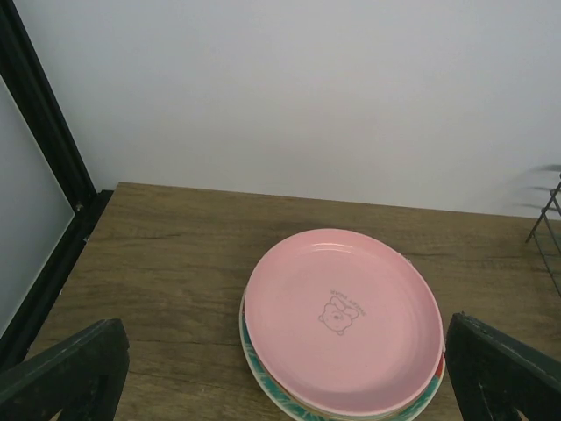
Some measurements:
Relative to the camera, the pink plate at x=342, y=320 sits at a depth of 0.359 m.
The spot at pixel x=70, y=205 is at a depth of 0.509 m.
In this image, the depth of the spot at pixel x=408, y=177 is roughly 0.485 m.
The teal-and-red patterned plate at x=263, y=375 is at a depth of 0.315 m.
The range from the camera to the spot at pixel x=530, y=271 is 0.459 m.
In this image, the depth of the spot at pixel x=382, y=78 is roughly 0.381 m.
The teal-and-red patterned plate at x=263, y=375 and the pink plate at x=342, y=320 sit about 0.099 m from each other.
